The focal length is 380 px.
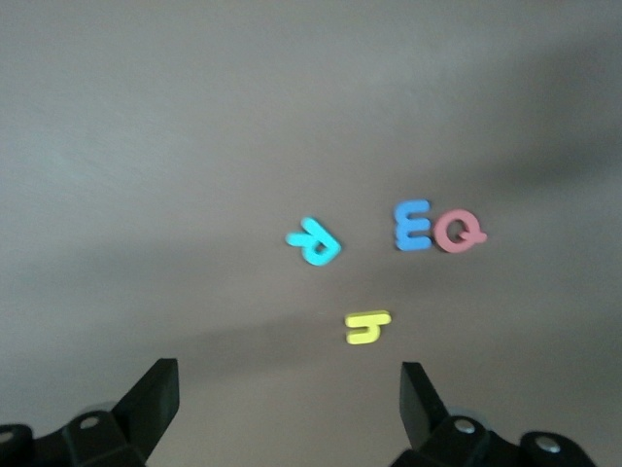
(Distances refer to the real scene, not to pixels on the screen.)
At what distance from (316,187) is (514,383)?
0.233 metres

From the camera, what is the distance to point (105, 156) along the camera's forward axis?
27.2 centimetres

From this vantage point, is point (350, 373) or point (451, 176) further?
point (350, 373)

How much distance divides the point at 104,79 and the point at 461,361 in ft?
1.133

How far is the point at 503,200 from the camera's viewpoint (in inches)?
11.13

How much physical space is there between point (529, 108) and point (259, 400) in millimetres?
307

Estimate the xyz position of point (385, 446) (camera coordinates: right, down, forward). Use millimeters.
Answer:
(61, 180, 323)

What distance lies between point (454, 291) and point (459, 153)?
106 mm

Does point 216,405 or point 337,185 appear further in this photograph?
point 216,405

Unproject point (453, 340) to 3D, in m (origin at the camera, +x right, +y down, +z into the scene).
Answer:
(0.113, 0.083, 0.304)

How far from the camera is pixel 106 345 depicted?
0.302 meters

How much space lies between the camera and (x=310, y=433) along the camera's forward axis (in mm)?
320

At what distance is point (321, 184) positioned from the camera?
0.279 m

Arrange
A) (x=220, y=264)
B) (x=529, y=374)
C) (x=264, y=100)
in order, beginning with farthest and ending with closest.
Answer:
(x=529, y=374) → (x=220, y=264) → (x=264, y=100)

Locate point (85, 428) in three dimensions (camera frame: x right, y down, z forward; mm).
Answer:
(-64, 54, 105)

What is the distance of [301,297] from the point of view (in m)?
0.295

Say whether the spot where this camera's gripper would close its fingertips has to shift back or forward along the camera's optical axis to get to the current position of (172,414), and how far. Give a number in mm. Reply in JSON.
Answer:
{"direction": "back", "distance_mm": 19}

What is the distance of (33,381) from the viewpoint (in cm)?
30.7

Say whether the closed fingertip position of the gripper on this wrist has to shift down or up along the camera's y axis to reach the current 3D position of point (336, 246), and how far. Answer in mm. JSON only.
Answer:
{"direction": "up", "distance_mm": 56}

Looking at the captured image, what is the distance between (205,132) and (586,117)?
10.87 inches

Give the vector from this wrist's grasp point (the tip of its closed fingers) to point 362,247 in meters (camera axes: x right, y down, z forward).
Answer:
(0.047, -0.055, 0.124)

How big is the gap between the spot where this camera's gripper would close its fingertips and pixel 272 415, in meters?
0.177

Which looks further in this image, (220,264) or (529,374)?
(529,374)

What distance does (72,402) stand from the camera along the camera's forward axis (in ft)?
1.022

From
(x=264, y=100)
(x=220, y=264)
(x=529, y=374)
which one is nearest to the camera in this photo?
(x=264, y=100)

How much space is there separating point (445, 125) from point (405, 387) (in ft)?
0.653

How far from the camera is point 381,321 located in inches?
11.52
